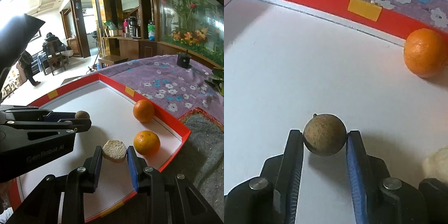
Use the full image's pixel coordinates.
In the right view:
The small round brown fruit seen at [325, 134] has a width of 2.1 centimetres.
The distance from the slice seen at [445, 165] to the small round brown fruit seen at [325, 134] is 7.2 centimetres.
